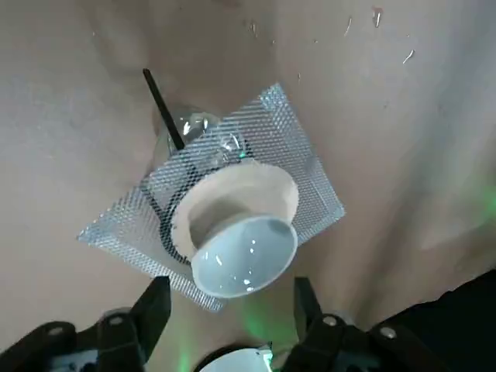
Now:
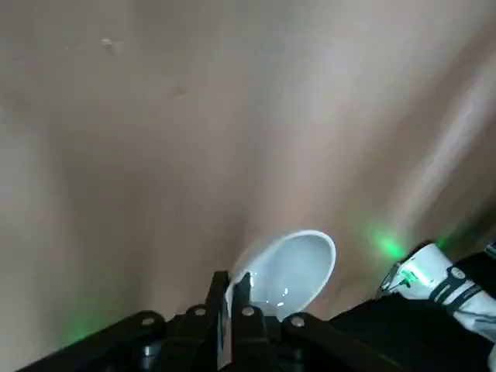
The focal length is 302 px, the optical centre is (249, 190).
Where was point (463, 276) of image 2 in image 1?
out of view
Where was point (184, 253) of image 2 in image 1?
[367, 217]
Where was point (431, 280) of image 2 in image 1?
out of view
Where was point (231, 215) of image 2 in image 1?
[412, 178]
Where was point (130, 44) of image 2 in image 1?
[389, 13]
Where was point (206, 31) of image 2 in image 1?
out of view
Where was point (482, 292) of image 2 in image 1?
out of view
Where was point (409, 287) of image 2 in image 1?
out of view
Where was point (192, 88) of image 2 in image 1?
[420, 51]
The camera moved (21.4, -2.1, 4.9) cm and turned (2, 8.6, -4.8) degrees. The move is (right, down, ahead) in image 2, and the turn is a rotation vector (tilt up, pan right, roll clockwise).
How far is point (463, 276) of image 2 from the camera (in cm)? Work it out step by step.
Same point in image 1: out of view, so can't triangulate
Depth by eye ≈ 87.5 cm
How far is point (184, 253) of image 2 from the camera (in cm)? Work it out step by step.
Same point in image 1: (367, 217)
Lens distortion: small
Without the rotation = (367, 217) rotated by (-2, -8.6, 4.8) degrees = (315, 234)
Disparity in x = 315 − 184 = 131 px
Pixels from centre = 315 − 249 = 66 px
Depth = (focal length × move right − pixels from centre × move ahead) / disparity = (302 × 21.4 − 66 × 4.9) / 131 = (6462.8 − 323.4) / 131 = 6139.4 / 131 = 46.9 cm
